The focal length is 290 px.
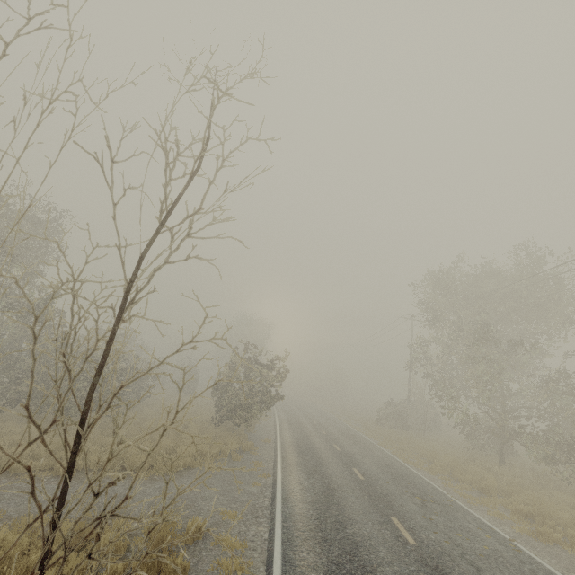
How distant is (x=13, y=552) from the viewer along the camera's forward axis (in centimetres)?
557

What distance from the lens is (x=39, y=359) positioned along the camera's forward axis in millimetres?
15727

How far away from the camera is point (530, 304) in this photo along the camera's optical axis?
1795 cm

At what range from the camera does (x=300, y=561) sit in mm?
6508

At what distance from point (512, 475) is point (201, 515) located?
16596 mm

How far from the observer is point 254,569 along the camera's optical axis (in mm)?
6320

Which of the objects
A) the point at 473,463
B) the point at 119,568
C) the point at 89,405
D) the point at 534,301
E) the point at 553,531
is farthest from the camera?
the point at 534,301

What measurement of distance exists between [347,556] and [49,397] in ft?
57.8

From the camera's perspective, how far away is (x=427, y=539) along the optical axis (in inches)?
316

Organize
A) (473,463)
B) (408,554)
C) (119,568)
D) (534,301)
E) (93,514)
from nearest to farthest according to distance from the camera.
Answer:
(119,568), (408,554), (93,514), (473,463), (534,301)

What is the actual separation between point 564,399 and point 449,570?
49.3 ft

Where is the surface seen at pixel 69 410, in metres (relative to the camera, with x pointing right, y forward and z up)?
(-12.20, 16.09, -6.86)

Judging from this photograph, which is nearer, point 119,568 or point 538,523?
point 119,568

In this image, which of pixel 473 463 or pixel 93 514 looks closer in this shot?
pixel 93 514

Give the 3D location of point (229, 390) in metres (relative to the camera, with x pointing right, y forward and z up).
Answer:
(-3.96, 19.64, -7.03)

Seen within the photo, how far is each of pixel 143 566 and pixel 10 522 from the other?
14.3ft

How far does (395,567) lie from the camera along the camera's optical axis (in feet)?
21.6

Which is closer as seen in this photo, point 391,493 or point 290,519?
point 290,519

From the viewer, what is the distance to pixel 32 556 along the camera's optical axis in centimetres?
564

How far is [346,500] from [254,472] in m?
4.36

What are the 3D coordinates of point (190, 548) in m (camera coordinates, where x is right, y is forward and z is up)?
(-2.31, 6.82, -6.19)

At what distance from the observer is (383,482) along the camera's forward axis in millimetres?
12352

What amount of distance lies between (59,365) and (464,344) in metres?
25.8
